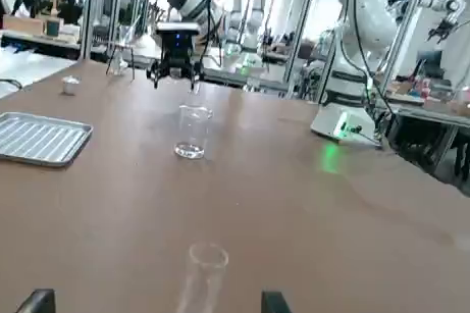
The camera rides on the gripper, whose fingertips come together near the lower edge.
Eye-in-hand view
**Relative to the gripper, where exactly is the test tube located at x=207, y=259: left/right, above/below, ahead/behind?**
right: 2.0cm; up: 0.8cm; forward: 2.4cm

